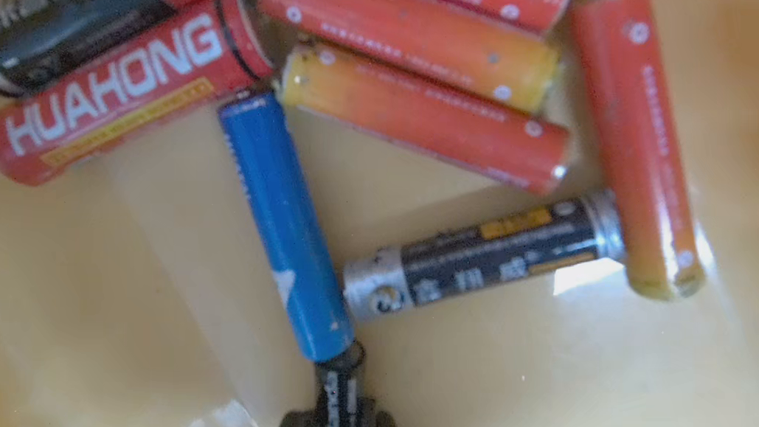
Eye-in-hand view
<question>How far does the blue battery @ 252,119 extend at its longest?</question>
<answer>42 mm</answer>
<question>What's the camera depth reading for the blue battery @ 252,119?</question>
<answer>74 mm</answer>
